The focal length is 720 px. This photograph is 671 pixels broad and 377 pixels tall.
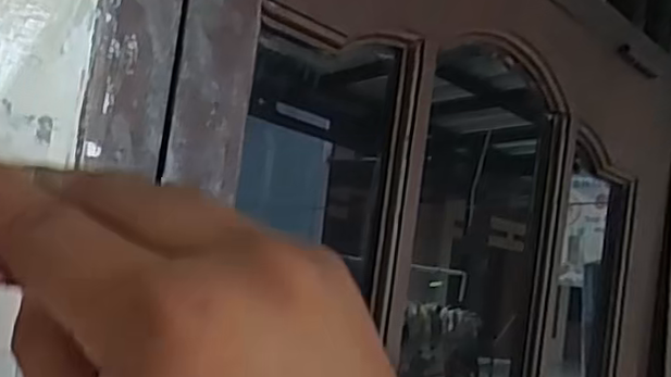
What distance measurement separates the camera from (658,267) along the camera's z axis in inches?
29.54

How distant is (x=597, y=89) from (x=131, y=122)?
0.479m

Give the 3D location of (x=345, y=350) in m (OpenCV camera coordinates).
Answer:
(0.002, 0.038, 0.166)

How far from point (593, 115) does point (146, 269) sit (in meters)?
0.602

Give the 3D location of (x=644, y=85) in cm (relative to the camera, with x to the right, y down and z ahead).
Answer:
(29.3, -9.7, 71.1)

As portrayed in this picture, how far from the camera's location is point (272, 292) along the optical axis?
152 millimetres

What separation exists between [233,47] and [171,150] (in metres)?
0.065

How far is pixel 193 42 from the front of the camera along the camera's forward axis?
34.8cm

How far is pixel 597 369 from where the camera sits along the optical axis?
718 mm

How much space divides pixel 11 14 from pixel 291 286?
0.198m

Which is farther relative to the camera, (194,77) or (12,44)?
(194,77)

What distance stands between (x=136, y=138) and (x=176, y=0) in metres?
0.069

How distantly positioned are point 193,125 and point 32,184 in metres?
0.174

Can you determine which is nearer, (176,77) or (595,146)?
(176,77)

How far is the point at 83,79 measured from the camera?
30.9cm

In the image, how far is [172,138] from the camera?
1.119 feet

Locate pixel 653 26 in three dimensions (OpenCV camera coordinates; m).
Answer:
(0.330, -0.168, 0.783)

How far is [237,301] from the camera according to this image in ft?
0.481

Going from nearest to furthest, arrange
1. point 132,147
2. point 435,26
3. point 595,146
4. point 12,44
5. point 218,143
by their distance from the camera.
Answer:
point 12,44 → point 132,147 → point 218,143 → point 435,26 → point 595,146

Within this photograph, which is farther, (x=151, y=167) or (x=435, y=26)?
(x=435, y=26)

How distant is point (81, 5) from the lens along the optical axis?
30.7 cm

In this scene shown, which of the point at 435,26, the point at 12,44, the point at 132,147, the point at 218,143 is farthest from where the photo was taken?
the point at 435,26

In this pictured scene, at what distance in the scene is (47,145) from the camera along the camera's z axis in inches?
11.71
